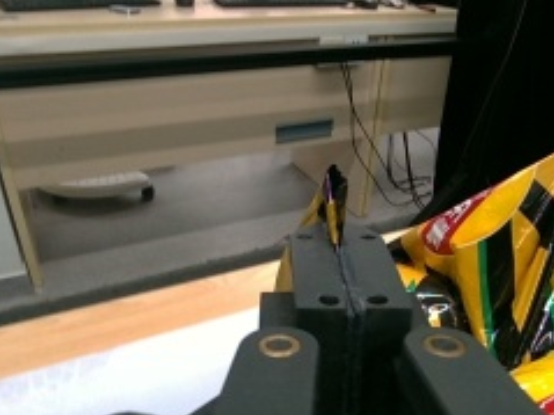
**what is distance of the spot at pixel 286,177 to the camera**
About 2.25 m.

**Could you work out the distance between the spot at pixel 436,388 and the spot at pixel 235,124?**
About 1.55 m.

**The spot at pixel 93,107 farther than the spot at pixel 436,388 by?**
About 1.31 m.

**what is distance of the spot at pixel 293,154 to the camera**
About 2.38 m.

